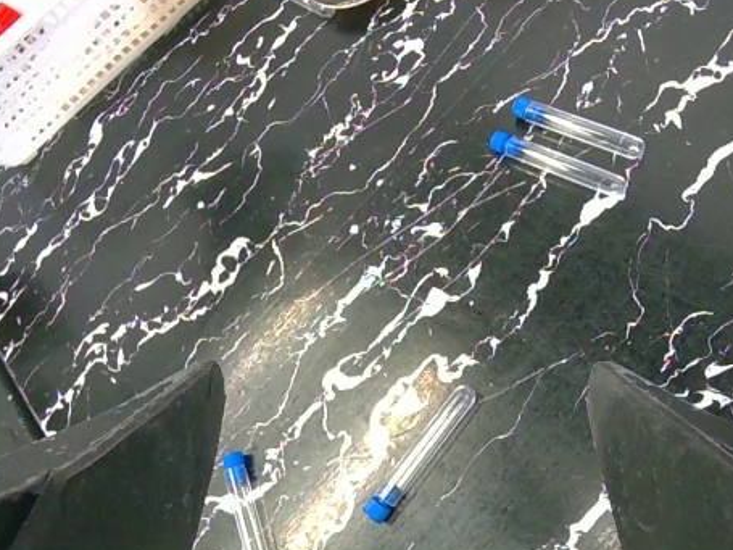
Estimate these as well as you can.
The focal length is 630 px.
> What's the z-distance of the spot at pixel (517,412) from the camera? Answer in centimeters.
33.3 cm.
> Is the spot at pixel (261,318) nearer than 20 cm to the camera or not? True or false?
False.
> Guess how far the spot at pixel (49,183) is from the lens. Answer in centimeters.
57.5 cm.
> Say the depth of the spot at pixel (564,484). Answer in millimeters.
310 mm.
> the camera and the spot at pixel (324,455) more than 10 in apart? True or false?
True.
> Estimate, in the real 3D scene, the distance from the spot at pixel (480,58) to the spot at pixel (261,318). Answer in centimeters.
23.1 cm.
